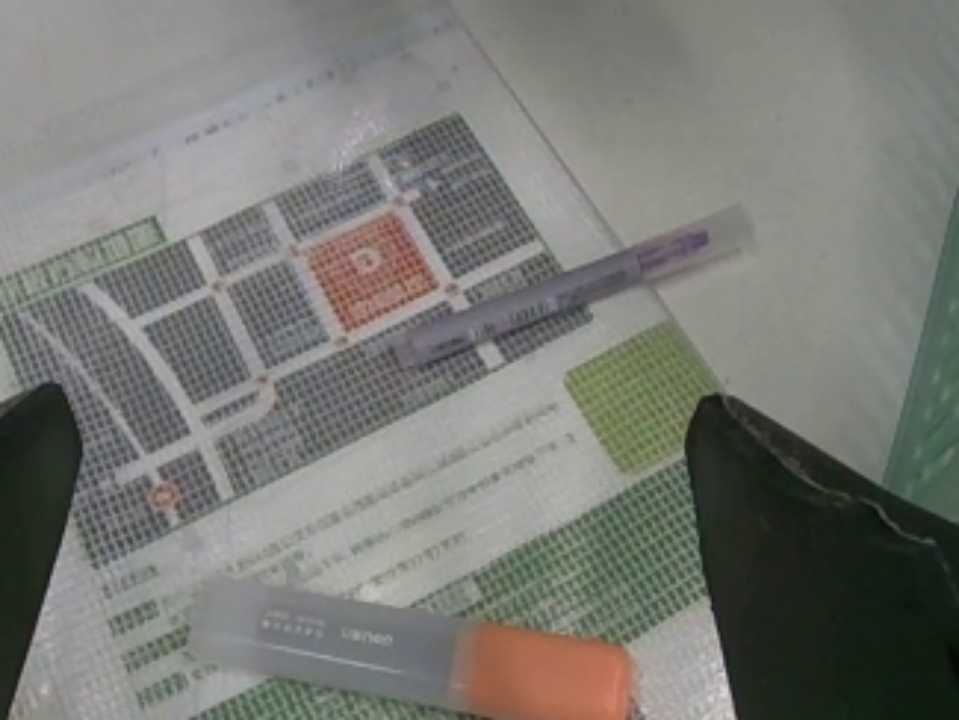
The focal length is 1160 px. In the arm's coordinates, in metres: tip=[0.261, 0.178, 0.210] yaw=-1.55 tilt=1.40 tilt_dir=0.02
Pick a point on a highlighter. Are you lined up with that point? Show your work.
Highlighter: at (399, 653)
Going straight down, the gripper lands at: (413, 685)
Offset right in the picture: about -0.004 m
Offset up in the picture: about 0.008 m
Picture right, in the arm's axes = (cos(yaw), sin(yaw)) = (cos(-1.55), sin(-1.55)) = (0.021, -1.000)
Picture up, in the arm's axes = (-sin(yaw), cos(yaw)) = (1.000, 0.021)
Move = offset right * picture right + offset up * picture up = -0.004 * (0.021, -1.000) + 0.008 * (1.000, 0.021) = (0.008, 0.004) m
Target = tip + move = (0.261, 0.178) + (0.008, 0.004) = (0.269, 0.182) m
Distance to move = sqrt(0.008^2 + 0.004^2) = 0.009 m
Lined up (within 0.02 m)? 0.009 < 0.02, so yes
